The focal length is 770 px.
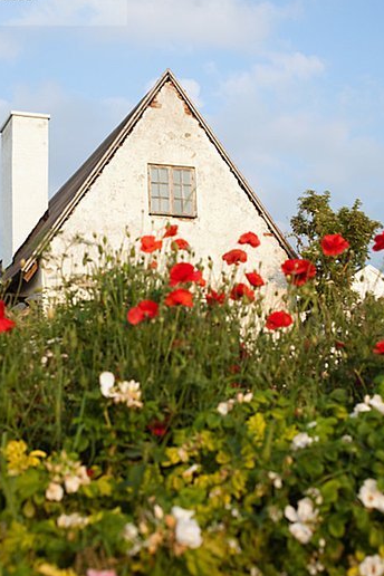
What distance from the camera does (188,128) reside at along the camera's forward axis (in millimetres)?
12865

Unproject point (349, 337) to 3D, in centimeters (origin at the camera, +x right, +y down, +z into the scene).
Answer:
(81, 25, 399)

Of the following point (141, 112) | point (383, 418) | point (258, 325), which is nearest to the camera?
point (383, 418)

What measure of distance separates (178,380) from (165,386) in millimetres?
62

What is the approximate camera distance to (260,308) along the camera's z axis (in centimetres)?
378

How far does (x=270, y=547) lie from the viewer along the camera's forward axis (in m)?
2.93

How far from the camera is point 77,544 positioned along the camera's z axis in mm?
2561

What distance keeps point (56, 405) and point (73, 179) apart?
1351 cm

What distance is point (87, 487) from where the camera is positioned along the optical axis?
2810 mm

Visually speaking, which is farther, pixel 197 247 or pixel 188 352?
pixel 197 247

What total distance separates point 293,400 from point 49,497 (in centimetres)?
111

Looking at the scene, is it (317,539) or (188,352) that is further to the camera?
(188,352)

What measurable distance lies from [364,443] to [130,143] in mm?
10042

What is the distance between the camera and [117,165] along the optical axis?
12321 millimetres

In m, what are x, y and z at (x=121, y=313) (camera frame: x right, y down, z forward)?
(-0.33, 0.12, 3.59)

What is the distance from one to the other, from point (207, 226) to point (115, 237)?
1619mm

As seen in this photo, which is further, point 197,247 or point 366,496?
point 197,247

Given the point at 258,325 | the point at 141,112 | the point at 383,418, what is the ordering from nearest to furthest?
the point at 383,418
the point at 258,325
the point at 141,112

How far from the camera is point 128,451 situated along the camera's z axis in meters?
2.93

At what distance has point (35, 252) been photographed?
12.9ft

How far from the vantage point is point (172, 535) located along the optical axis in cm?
246

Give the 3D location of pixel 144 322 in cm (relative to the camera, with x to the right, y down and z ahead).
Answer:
(-21, 15, 344)

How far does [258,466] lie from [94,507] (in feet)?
2.09
